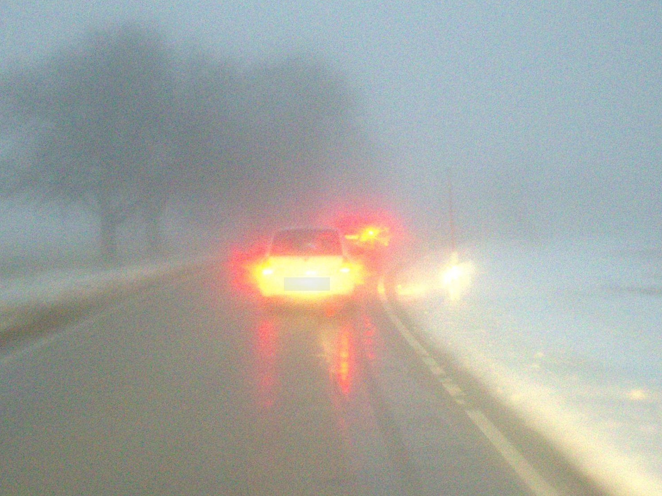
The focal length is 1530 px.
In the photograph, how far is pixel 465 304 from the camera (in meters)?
23.8

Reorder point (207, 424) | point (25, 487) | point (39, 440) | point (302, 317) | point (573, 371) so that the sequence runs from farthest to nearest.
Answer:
point (302, 317) → point (573, 371) → point (207, 424) → point (39, 440) → point (25, 487)

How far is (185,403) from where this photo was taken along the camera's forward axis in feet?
41.3

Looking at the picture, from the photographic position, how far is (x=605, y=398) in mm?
12179

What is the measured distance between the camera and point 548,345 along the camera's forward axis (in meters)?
17.6

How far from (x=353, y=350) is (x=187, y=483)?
50.5 feet

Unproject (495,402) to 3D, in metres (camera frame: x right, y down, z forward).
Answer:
(1.37, 1.28, 12.74)

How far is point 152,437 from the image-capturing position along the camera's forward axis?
34.5ft

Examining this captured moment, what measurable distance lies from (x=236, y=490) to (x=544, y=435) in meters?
3.12

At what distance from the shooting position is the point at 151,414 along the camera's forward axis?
11.7m

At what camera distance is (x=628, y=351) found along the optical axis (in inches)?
700

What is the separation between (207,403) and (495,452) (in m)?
3.30

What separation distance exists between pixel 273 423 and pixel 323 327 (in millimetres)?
12522

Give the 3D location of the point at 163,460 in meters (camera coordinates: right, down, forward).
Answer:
(-1.06, 1.33, 9.65)

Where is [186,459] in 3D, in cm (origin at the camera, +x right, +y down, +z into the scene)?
(-93, 135, 980)

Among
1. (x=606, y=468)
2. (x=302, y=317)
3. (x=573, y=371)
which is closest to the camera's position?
(x=606, y=468)

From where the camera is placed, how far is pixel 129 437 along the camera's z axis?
34.7 feet

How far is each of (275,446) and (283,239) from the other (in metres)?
14.0

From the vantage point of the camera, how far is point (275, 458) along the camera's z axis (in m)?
9.69

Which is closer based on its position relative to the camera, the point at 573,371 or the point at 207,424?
the point at 207,424

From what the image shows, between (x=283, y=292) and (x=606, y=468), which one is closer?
(x=606, y=468)

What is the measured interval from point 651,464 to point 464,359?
7.86m

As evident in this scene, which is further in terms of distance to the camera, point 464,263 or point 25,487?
point 464,263
